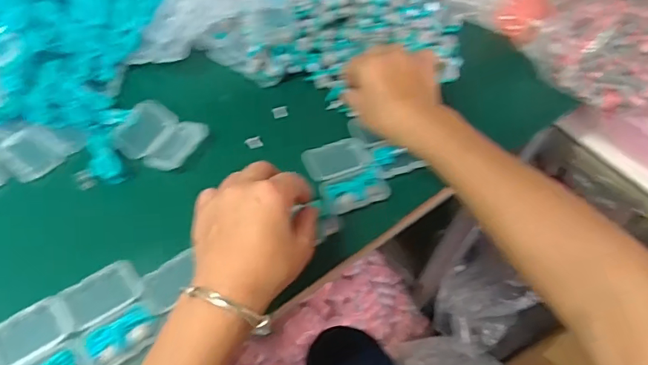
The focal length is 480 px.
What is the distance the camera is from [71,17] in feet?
1.63

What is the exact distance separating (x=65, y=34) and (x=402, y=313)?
2.788ft

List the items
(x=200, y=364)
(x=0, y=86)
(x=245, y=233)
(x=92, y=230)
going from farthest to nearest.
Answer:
(x=0, y=86)
(x=92, y=230)
(x=245, y=233)
(x=200, y=364)

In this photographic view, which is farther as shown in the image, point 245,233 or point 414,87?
point 414,87

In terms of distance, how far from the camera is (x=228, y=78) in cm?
53.0

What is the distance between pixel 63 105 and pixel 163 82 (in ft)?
0.32

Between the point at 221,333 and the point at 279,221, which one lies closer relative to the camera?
the point at 221,333

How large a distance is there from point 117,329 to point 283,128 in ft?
0.81

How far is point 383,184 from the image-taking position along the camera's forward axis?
457mm

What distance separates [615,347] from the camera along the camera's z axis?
0.29 m

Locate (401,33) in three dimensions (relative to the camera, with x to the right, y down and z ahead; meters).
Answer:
(0.085, -0.163, 0.546)

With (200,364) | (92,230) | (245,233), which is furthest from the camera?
(92,230)

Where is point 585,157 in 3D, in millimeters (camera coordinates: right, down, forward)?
(342, -32, 636)

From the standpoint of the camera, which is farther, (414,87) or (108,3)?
(108,3)

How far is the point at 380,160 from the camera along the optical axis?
18.71 inches

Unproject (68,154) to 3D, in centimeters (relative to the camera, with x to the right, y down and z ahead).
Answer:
(-24.2, -2.5, 45.7)

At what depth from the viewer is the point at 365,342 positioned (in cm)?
59.3

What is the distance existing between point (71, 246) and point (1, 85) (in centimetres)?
17.9

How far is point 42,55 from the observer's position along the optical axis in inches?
18.74

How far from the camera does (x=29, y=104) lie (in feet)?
1.53

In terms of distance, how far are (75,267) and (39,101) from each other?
17.7 cm

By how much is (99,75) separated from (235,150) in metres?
0.17

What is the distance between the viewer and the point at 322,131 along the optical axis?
1.633ft
